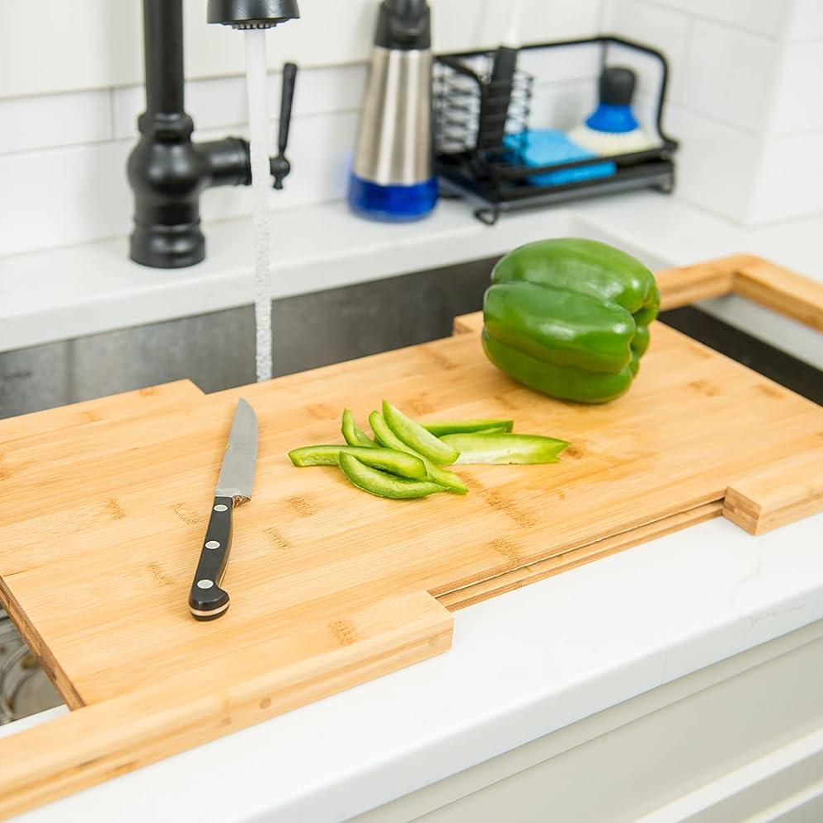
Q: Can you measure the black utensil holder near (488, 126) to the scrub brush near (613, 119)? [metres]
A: Roughly 0.148 metres.
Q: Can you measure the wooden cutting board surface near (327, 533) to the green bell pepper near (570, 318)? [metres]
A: Roughly 0.245 metres.
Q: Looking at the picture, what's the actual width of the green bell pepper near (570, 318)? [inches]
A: About 4.5 inches, judging by the image.
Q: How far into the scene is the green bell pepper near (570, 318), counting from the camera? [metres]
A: Its depth is about 1.251 metres.
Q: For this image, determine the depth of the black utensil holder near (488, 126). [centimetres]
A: I'd estimate 159.0 centimetres.
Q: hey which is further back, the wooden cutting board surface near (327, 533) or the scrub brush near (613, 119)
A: the scrub brush
